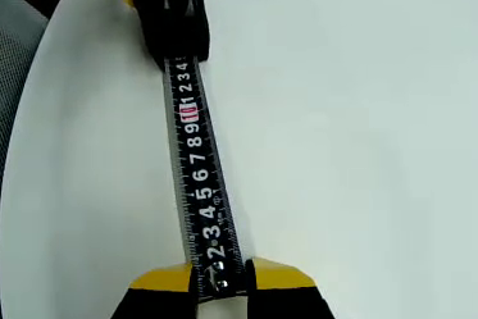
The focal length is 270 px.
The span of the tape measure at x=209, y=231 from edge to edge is 2.6 cm.
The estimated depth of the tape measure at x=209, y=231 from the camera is 12.7 cm.
